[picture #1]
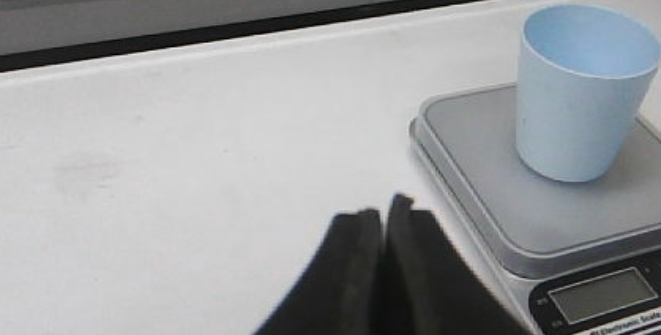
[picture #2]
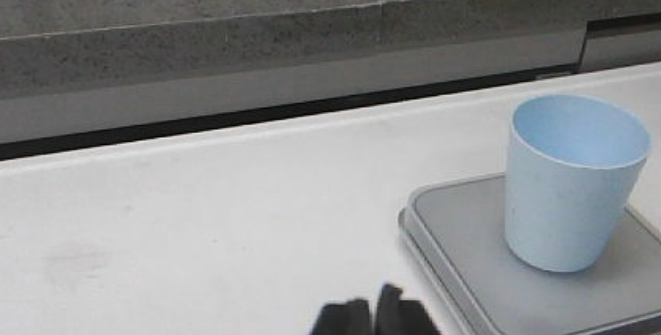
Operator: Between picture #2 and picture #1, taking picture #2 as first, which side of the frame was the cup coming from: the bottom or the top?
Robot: The bottom.
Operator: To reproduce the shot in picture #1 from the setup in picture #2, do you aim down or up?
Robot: Down.
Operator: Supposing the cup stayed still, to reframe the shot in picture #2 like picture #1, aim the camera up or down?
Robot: Down.
